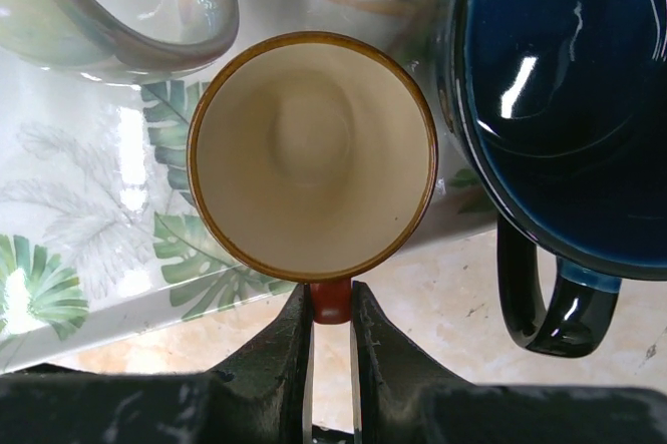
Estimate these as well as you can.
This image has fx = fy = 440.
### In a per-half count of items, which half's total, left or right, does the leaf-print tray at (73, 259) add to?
Left.

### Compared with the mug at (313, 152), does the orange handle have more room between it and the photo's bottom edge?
No.

